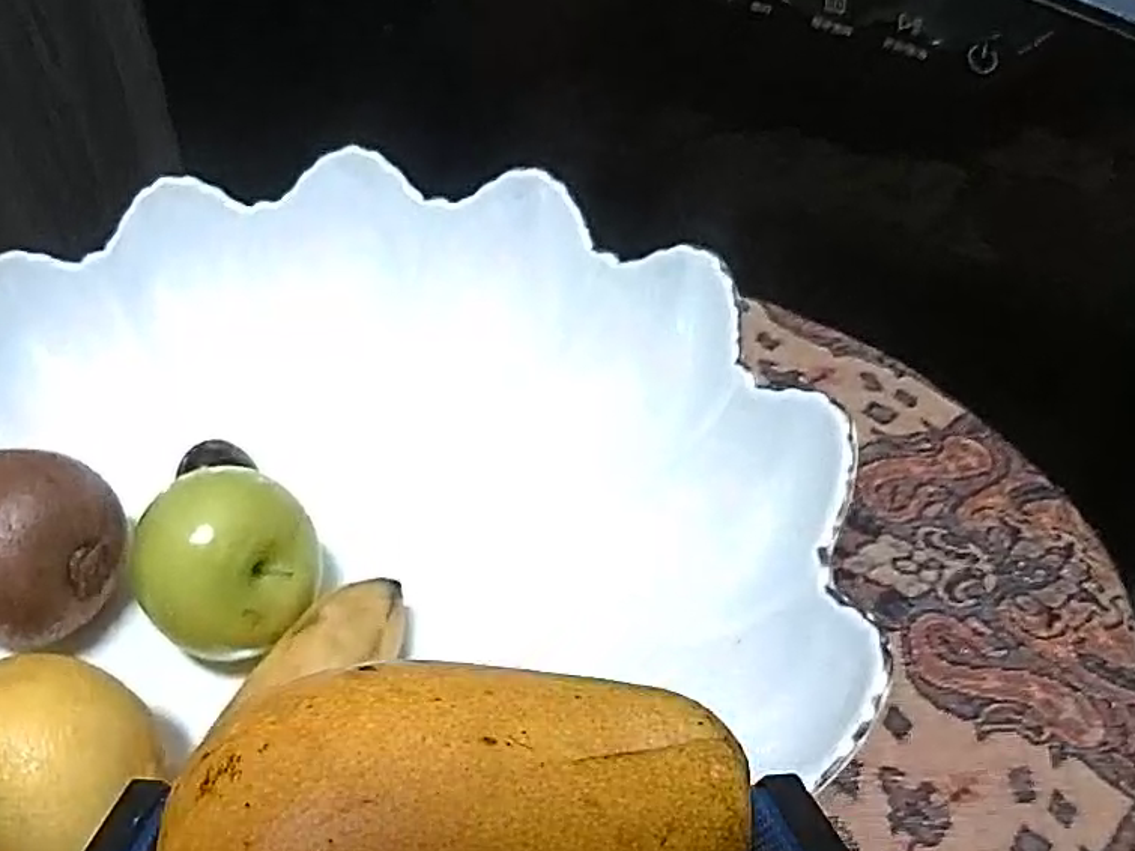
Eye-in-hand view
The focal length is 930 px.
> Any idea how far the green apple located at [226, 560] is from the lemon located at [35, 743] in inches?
2.5
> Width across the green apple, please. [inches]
1.8
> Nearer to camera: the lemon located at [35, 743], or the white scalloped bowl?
lemon
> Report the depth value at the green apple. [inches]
8.5
